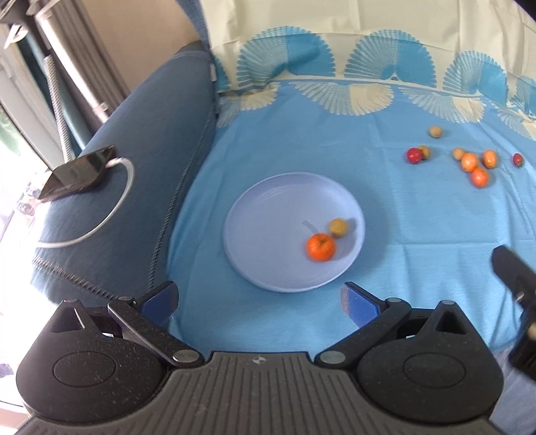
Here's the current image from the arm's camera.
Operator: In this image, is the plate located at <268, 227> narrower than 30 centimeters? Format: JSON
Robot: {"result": true}
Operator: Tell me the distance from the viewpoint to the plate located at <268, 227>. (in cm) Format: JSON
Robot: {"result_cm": 36.9}
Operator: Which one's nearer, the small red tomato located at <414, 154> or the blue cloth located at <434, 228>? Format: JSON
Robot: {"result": "blue cloth"}
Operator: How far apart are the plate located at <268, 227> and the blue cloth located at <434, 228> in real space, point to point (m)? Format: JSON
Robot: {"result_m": 0.261}
